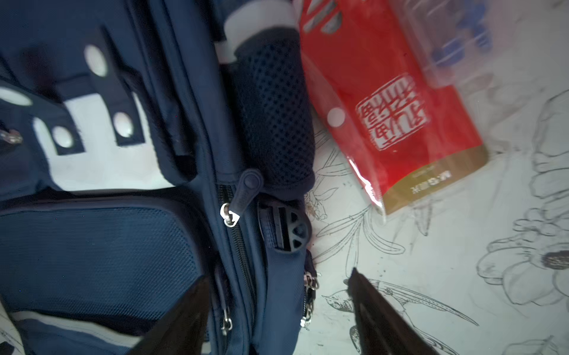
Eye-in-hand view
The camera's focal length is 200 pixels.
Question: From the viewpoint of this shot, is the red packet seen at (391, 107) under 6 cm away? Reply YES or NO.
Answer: NO

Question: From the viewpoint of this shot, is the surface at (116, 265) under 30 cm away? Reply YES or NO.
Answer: YES

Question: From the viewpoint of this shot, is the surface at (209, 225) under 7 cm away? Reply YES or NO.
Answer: NO

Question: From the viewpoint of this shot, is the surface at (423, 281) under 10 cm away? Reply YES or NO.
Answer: NO

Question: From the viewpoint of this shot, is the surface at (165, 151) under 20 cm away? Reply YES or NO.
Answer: YES

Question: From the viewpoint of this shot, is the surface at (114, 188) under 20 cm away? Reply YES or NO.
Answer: YES

